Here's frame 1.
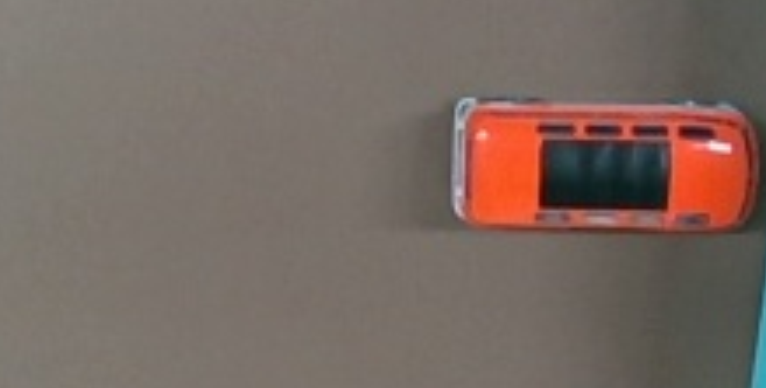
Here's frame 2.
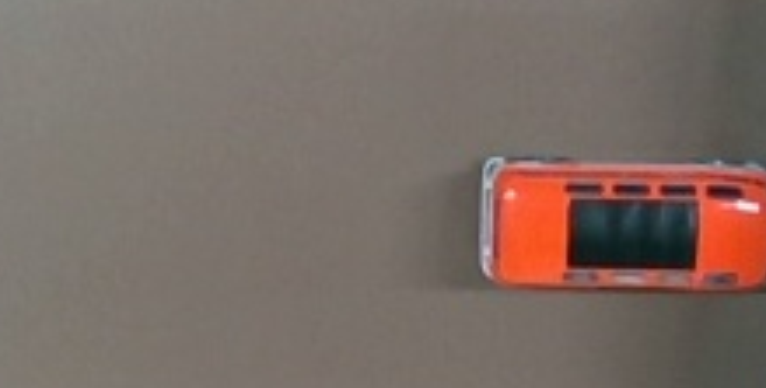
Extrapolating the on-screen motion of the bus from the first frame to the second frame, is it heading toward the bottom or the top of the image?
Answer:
the bottom
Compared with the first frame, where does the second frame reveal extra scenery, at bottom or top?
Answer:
top
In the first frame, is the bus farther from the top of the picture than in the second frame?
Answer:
no
